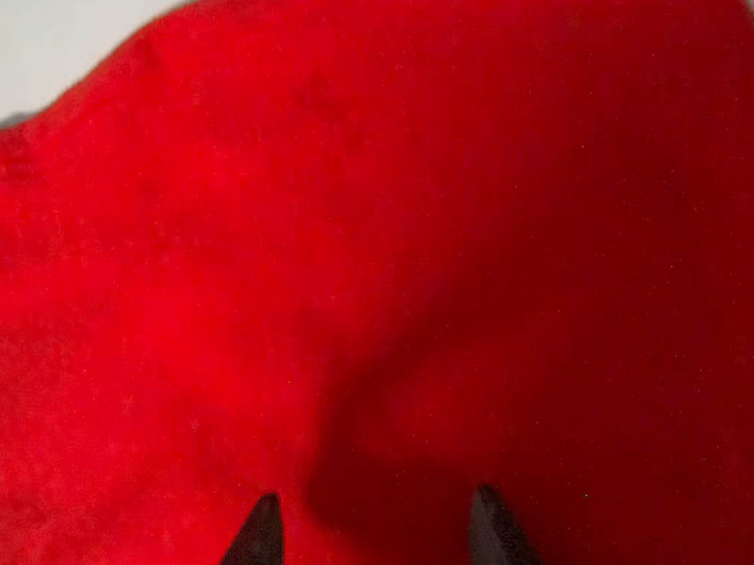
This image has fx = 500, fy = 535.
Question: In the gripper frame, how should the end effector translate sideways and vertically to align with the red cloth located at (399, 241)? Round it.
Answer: 0.01 meters right, then 0.04 meters up

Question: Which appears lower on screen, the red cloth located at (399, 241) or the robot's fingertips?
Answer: the robot's fingertips

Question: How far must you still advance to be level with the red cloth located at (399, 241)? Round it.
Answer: 0.03 meters

